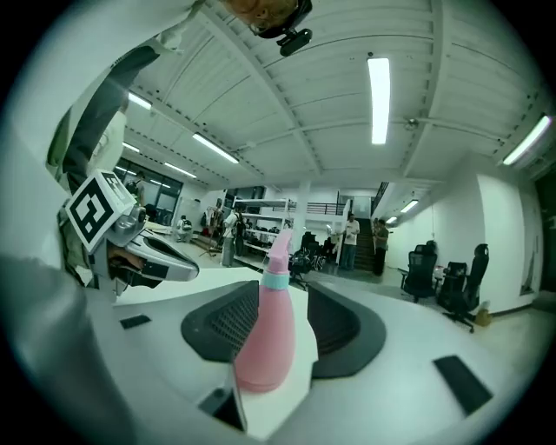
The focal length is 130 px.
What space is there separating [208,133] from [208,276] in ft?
10.063

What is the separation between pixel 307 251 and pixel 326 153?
220.7 centimetres

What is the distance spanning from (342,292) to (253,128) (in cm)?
279.0

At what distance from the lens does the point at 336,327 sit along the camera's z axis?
6.5 centimetres

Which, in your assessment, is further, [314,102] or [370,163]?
[370,163]

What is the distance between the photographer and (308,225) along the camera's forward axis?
189.02 inches

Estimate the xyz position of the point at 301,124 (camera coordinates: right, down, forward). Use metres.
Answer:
(0.346, -1.621, 1.941)

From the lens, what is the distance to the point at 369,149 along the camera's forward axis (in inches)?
84.77

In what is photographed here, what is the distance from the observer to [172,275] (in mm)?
131

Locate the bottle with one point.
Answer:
(267, 335)

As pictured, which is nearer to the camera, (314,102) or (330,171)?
(314,102)

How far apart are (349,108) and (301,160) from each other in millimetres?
1621

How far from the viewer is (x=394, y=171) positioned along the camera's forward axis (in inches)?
99.32

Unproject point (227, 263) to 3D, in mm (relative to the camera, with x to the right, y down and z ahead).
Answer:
(-1366, 1128, 3114)

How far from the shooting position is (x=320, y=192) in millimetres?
4738

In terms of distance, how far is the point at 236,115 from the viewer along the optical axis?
1.870 m

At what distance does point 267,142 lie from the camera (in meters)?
2.500

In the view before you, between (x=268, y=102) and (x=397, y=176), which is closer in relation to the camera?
(x=268, y=102)
